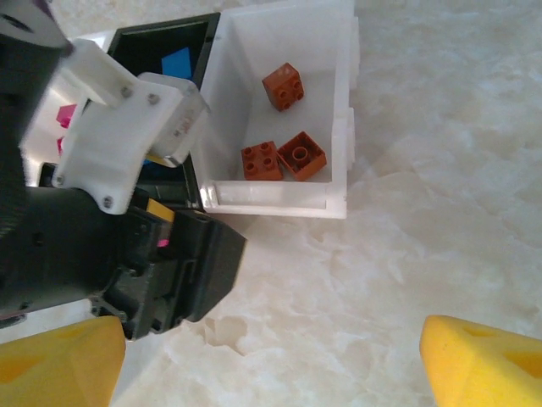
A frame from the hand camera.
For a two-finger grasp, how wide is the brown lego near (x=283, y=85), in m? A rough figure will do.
0.04 meters
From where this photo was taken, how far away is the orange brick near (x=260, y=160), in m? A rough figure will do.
0.30 meters
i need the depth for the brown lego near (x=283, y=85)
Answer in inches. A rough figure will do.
12 inches
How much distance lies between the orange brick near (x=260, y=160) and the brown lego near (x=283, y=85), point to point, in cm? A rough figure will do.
8 centimeters
